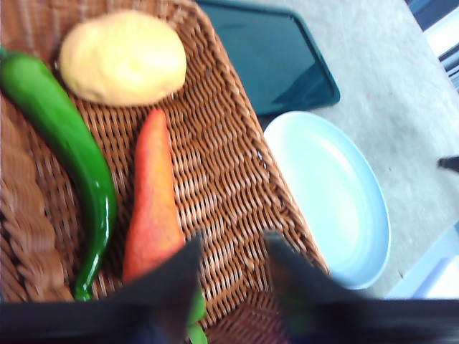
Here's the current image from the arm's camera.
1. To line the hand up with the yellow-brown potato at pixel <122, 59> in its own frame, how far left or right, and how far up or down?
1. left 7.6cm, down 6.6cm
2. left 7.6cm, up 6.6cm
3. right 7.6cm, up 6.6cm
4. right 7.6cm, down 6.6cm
2. left 7.6cm, up 6.6cm
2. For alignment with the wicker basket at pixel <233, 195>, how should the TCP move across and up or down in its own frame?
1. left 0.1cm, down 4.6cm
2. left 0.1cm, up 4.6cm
1. left 0.1cm, down 4.6cm
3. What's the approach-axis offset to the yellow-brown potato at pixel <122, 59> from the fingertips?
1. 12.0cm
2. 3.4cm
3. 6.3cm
1. 12.0cm
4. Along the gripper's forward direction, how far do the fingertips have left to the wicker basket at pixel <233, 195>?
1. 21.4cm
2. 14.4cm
2. 14.4cm
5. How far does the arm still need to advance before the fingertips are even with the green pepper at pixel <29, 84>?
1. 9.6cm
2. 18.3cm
1. 9.6cm
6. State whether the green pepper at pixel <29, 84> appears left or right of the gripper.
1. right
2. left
2. left
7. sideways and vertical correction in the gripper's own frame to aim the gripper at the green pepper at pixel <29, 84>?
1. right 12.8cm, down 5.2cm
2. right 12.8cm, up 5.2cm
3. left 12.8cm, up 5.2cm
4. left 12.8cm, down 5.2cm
3. left 12.8cm, up 5.2cm
